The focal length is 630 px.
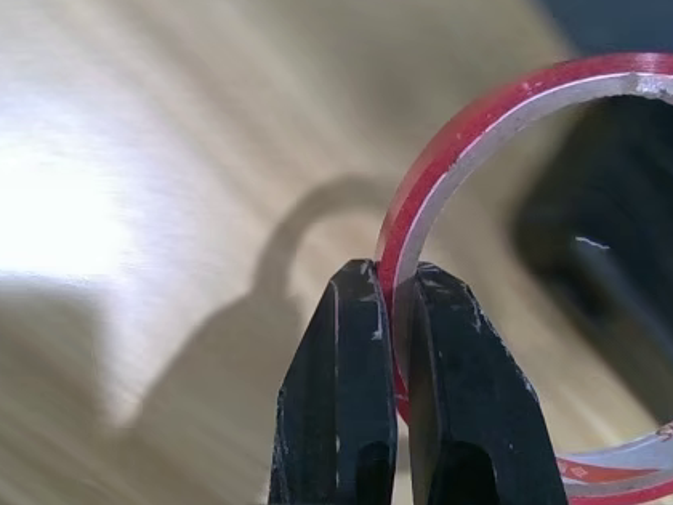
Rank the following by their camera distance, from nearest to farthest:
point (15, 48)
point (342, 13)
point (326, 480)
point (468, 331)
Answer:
point (326, 480), point (468, 331), point (15, 48), point (342, 13)

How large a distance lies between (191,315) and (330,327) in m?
0.070

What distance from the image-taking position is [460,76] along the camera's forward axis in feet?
0.711

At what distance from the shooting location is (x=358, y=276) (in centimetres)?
11.7

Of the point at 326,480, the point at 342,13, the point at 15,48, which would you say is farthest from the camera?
the point at 342,13

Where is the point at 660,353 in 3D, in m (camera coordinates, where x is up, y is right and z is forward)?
(-0.033, 0.106, 0.207)

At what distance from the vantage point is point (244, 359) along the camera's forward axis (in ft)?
0.548

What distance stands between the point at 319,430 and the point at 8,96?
11.6 cm

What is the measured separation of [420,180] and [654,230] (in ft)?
0.401

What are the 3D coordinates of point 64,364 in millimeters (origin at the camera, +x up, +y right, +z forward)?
(-26, -62, 146)

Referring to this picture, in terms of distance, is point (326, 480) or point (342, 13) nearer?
point (326, 480)

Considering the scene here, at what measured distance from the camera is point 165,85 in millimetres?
166

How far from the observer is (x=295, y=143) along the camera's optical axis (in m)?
0.183

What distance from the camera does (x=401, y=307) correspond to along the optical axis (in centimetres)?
12.3

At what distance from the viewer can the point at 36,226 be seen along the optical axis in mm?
147

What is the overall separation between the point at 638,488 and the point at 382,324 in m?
0.078

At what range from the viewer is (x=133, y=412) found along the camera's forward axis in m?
0.152

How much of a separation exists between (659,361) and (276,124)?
0.148m

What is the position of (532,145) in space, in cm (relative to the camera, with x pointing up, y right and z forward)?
(3.9, 7.0, 22.7)

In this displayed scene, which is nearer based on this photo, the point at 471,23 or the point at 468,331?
the point at 468,331

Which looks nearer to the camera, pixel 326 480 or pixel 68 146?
pixel 326 480

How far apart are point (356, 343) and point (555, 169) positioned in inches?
5.54

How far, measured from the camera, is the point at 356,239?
189 millimetres
